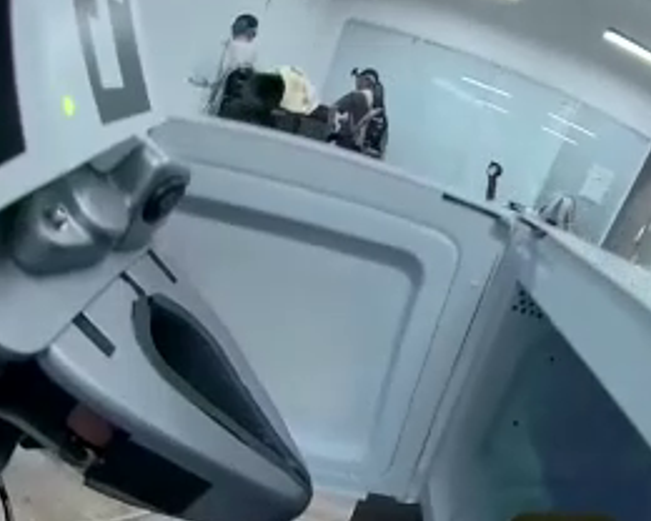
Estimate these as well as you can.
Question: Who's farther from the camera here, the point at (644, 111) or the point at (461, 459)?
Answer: the point at (644, 111)

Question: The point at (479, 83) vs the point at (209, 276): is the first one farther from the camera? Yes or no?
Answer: yes

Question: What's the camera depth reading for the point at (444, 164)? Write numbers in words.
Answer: four hundred sixty-five centimetres

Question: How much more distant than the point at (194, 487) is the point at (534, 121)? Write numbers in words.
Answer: four hundred twelve centimetres

